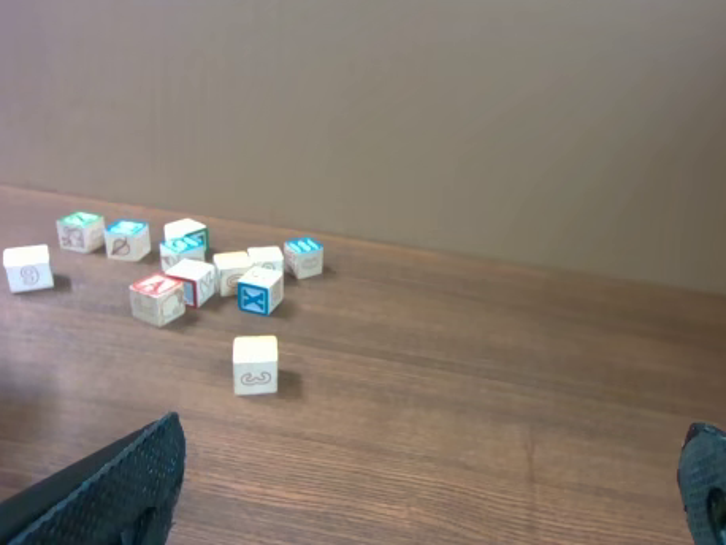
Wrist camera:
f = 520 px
If this image were split down the middle into two tiles, which tile would hold the baseball cube at (x=192, y=273), left or right?
Answer:
Left.
If the camera were rotated 180 degrees about its viewing axis, would the tree cube at (x=157, y=292) appear to the right of the gripper?
Answer:
Yes.
Should a rope on the tree cube at (x=157, y=292) be pulled rightwards to centre it in the frame?
Answer:
Yes.
Turning the picture 90 degrees clockwise into portrait, which half would hold the baseball cube at (x=192, y=273), the top or bottom?
Answer:
Top.
